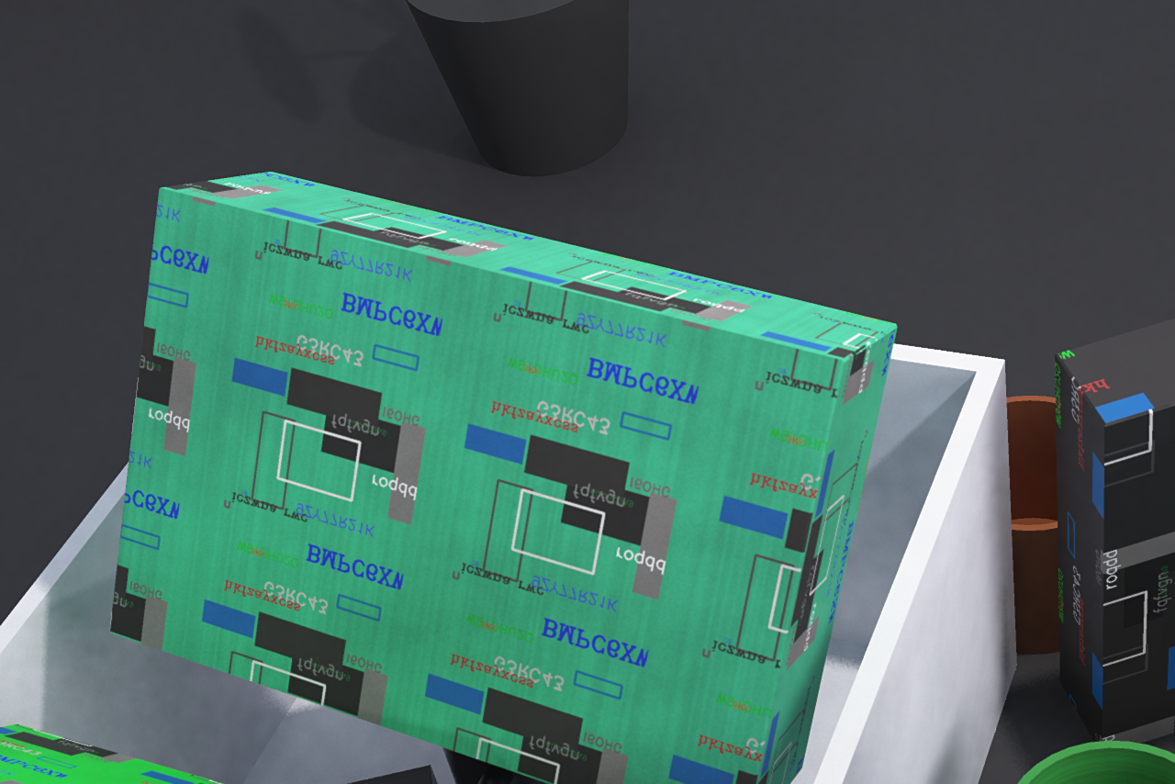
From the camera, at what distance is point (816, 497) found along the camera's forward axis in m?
0.55

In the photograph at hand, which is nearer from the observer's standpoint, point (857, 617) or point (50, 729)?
point (50, 729)

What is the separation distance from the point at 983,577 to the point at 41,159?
73.6 centimetres

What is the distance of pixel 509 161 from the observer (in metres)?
1.10

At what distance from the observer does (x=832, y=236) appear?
3.351 feet

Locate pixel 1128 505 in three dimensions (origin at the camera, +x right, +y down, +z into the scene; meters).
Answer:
(0.186, 0.039, 0.664)

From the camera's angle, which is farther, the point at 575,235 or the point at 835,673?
the point at 575,235

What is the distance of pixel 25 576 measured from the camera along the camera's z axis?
937mm

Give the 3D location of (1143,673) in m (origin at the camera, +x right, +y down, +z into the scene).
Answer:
(0.209, 0.106, 0.727)

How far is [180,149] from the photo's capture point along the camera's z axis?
3.920ft

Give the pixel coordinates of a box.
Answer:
(492, 484)

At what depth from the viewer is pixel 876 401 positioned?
594mm

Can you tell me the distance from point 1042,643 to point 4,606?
0.48m

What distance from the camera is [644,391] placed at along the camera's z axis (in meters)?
0.56

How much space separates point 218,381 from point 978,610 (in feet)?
0.94

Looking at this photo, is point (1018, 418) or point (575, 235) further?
point (575, 235)

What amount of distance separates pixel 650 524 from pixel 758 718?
6.5 centimetres

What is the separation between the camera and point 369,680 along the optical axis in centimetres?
61.2
